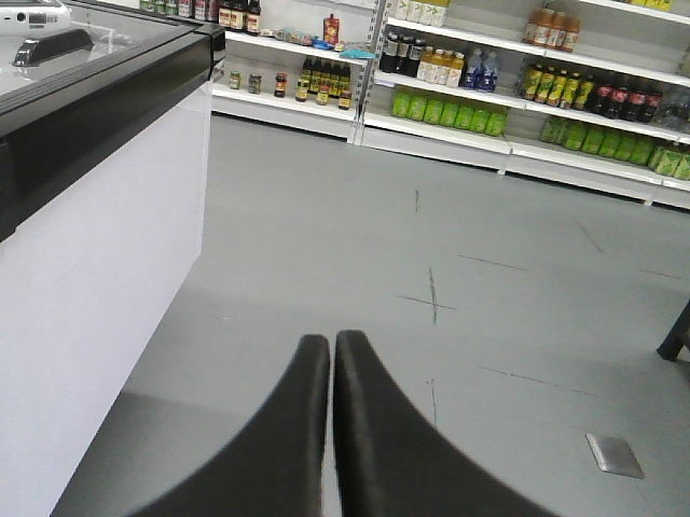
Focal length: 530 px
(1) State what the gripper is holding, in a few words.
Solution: Nothing, it is empty
(2) Straight-line distance, the white cabinet at (98, 280) to the spot at pixel (386, 159) (metres)? Tell me briefly.
Solution: Looks like 2.58 metres.
(3) Depth of the spot at pixel (232, 404) from the viewer (metres)? Tell me briefly.
Solution: The camera is 1.30 metres from the spot at pixel (232, 404).
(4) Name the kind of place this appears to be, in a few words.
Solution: A grocery store
(5) The white cabinet at (98, 280) — depth (metres)? Tell me briefly.
Solution: The depth is 0.68 metres.
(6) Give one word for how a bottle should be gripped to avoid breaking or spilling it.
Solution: Gently
